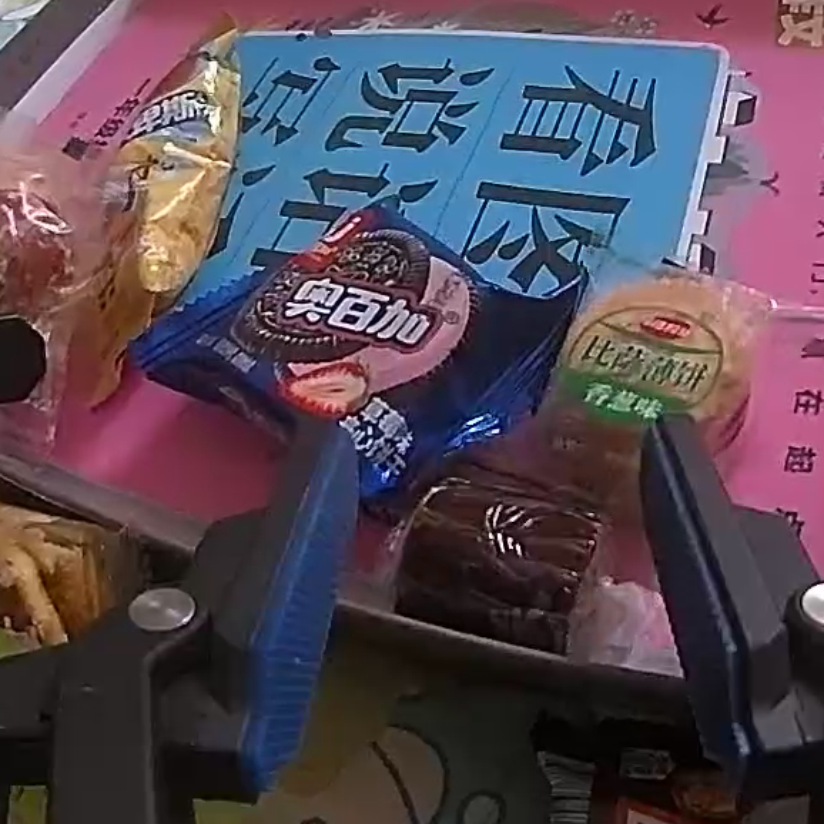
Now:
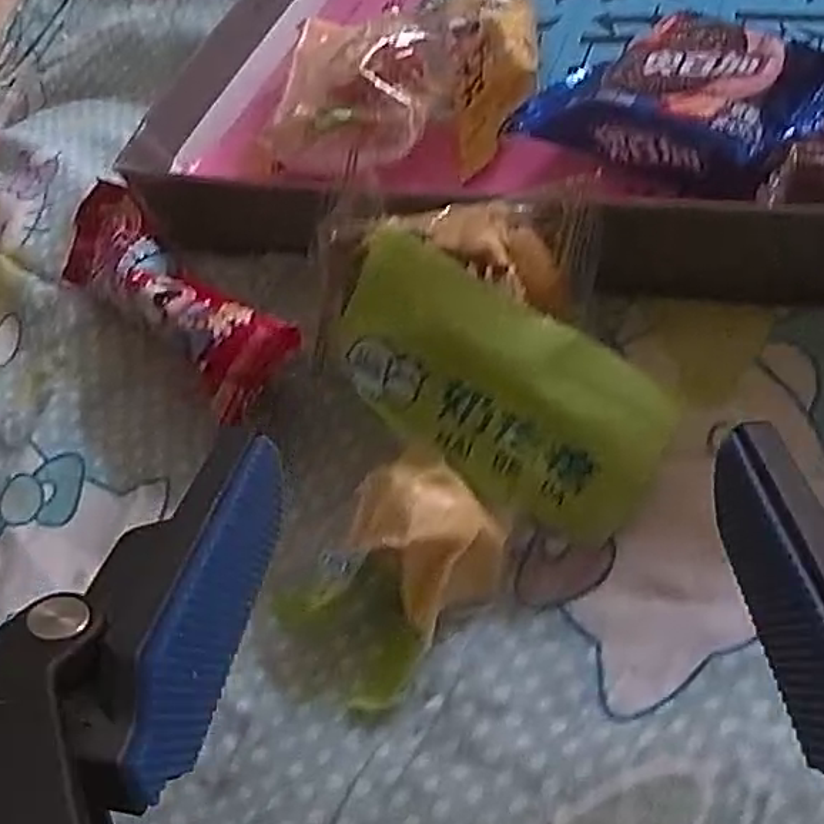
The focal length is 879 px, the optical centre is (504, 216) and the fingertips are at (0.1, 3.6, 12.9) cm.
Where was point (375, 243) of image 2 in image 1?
out of view
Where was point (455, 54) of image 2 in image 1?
[104, 236]
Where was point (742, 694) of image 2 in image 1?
out of view
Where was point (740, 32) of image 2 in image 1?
[429, 258]
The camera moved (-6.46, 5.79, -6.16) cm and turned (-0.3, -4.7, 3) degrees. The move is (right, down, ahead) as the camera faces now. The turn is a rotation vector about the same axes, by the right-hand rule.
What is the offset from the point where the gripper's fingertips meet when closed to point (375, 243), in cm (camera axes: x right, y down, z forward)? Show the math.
Same point in image 1: out of view, so can't triangulate
Depth by eye: about 19.2 cm
Right of the camera = (x - centre x) * depth / focal length = (375 - 504) * 19.2 / 879 = -2.8 cm
Down from the camera = (y - centre y) * depth / focal length = (243 - 216) * 19.2 / 879 = 0.6 cm
Offset = (right, down, depth) - fingertips = (-2.8, 0.6, 19.2) - (0.1, 3.6, 12.9) = (-2.9, -3.0, 6.3) cm
Between the fingers? no
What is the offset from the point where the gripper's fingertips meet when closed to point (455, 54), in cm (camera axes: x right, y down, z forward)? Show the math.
Same point in image 1: (104, 236)
Lens distortion: too large to triangulate
Depth by eye: about 26.1 cm
Right of the camera = (x - centre x) * depth / focal length = (455 - 504) * 26.1 / 879 = -1.5 cm
Down from the camera = (y - centre y) * depth / focal length = (54 - 216) * 26.1 / 879 = -4.8 cm
Offset = (right, down, depth) - fingertips = (-1.5, -4.8, 26.1) - (0.1, 3.6, 12.9) = (-1.6, -8.4, 13.2) cm
Between the fingers? no
